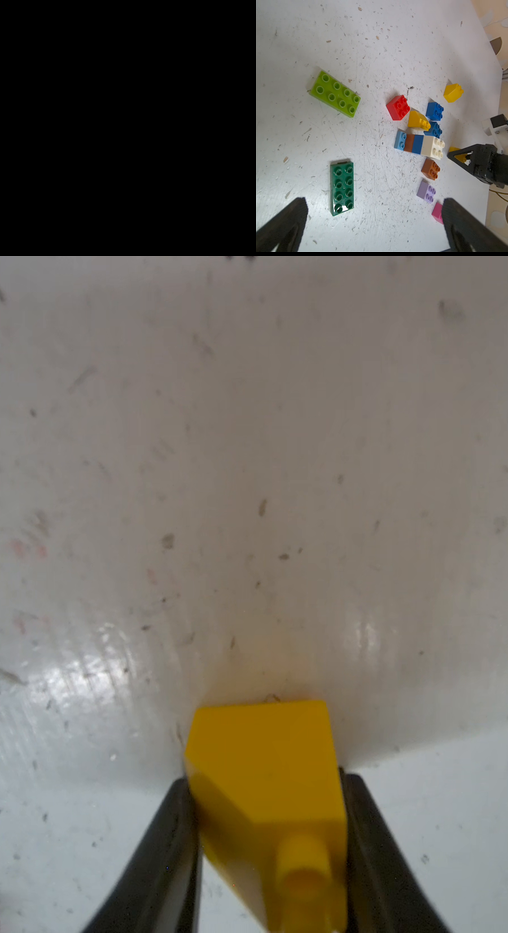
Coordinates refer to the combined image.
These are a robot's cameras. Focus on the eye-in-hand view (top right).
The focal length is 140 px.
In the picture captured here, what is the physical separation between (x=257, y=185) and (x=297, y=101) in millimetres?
94

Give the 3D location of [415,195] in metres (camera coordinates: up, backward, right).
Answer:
(-0.141, -0.308, 0.072)

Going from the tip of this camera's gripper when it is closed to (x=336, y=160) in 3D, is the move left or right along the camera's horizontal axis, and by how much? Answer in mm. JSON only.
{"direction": "left", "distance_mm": 60}

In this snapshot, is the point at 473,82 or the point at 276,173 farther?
the point at 473,82

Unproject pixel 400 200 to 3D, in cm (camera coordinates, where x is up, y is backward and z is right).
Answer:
(-13.9, -27.9, 3.6)

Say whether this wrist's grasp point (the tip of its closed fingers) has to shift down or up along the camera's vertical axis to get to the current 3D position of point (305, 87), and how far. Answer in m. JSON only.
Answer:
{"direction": "up", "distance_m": 0.095}

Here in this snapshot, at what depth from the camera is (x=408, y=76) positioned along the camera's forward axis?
0.287 metres

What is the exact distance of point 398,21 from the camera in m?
0.266

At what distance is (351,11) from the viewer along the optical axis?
0.677 ft

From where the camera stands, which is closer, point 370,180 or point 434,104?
point 370,180

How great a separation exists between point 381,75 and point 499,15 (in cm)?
56.4

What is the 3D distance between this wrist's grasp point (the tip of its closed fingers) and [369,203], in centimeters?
15.5

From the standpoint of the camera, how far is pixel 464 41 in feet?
1.458

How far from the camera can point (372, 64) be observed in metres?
0.232

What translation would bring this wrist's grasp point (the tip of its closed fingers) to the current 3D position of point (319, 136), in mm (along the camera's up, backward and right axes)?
(37, -85, -78)

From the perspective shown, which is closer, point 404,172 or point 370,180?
point 370,180

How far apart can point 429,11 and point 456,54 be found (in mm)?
144

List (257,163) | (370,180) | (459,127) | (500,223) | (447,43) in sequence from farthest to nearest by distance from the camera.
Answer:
(500,223), (459,127), (447,43), (370,180), (257,163)

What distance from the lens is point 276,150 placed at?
15.1cm

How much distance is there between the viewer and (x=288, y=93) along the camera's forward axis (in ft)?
0.519

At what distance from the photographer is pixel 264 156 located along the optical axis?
0.145m

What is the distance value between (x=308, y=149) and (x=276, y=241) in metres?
0.118

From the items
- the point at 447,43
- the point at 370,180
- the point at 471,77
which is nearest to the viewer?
the point at 370,180

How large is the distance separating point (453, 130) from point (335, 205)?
1.176ft

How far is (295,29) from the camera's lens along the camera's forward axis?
0.161 m

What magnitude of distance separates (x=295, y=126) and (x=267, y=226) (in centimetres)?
11.8

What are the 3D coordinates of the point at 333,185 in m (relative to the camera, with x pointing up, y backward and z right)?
(-0.074, -0.184, -0.065)
